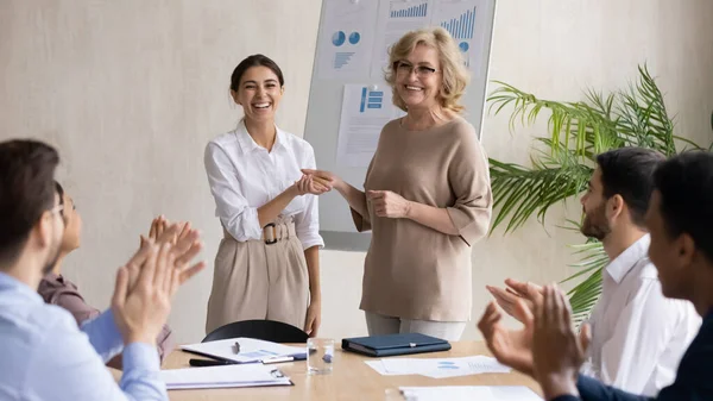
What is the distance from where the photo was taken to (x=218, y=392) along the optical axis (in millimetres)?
2424

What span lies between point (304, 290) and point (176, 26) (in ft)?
7.69

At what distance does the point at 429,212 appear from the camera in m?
3.41

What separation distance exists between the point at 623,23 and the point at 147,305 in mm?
4549

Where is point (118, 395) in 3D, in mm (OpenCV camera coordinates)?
(-415, 340, 1618)

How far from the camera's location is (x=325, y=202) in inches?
177

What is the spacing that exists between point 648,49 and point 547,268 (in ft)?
4.82

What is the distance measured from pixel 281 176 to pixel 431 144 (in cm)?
79

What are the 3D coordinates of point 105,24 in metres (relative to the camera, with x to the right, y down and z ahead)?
(-1.50, -1.05, 5.55)

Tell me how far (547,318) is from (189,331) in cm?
424

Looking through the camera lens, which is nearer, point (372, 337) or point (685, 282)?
point (685, 282)

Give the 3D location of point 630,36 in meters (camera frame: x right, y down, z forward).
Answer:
(1.67, -1.00, 5.68)

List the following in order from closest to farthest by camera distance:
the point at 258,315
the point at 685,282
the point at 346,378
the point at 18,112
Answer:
the point at 685,282, the point at 346,378, the point at 258,315, the point at 18,112

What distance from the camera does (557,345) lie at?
164 cm

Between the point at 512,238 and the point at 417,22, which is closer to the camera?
the point at 417,22

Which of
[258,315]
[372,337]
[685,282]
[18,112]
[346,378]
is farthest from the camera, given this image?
[18,112]

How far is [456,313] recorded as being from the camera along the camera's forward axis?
3473 millimetres

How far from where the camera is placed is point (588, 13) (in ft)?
18.6

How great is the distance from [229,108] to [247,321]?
2432 mm

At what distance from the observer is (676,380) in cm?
154

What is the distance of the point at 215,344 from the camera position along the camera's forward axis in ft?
9.99

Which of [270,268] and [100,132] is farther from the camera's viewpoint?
[100,132]

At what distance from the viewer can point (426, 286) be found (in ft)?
11.3
